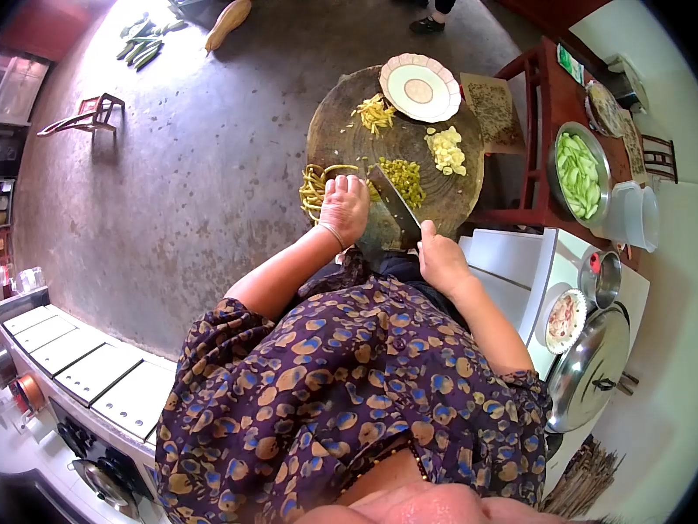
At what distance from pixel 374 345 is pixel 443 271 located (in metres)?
0.199

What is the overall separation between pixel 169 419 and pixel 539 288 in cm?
80.4

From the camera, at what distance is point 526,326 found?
61.1 centimetres

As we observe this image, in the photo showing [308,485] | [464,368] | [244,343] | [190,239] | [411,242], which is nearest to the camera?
[308,485]

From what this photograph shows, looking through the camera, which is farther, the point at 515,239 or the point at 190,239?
the point at 190,239

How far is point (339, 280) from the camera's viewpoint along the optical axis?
45.5cm

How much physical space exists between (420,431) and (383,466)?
1.48 inches

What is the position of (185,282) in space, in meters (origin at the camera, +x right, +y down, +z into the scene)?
(-0.928, 0.106, 1.322)

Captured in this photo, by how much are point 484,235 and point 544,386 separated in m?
0.872

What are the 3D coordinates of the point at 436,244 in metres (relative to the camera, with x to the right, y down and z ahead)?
(0.135, -0.028, 0.397)

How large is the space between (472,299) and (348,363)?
0.240 metres

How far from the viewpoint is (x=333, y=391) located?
0.198 metres

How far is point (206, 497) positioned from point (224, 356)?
0.154 metres

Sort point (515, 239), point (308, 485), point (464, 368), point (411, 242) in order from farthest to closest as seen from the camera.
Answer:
point (515, 239)
point (411, 242)
point (464, 368)
point (308, 485)

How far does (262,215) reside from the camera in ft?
4.188

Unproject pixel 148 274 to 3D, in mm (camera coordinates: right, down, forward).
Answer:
(-1229, 58, 1317)

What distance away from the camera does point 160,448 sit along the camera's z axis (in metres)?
0.144

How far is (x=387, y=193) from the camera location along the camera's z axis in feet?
1.617

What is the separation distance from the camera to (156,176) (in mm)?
1222

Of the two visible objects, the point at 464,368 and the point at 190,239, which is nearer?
the point at 464,368

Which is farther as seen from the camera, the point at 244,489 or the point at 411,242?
the point at 411,242

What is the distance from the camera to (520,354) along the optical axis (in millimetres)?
324

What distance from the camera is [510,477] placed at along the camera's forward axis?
13.6 cm
